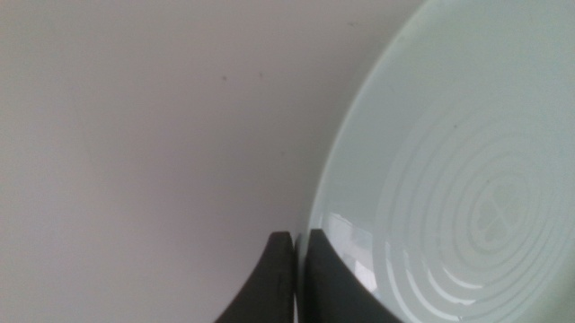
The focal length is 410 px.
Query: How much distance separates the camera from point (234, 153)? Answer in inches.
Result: ~6.3 inches
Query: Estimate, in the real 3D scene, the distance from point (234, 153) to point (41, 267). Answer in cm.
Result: ~8.8 centimeters
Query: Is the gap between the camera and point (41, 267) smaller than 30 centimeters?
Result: yep
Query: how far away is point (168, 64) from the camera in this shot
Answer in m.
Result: ~0.151 meters
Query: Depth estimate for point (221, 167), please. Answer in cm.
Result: ~16.1 centimeters
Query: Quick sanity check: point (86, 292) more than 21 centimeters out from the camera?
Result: nope
